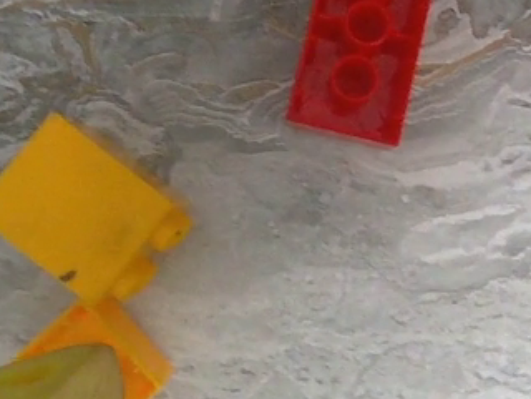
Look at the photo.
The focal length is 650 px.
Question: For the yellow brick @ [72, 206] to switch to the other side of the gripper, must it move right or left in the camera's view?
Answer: right

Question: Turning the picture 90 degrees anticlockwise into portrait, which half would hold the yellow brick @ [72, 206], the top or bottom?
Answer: bottom

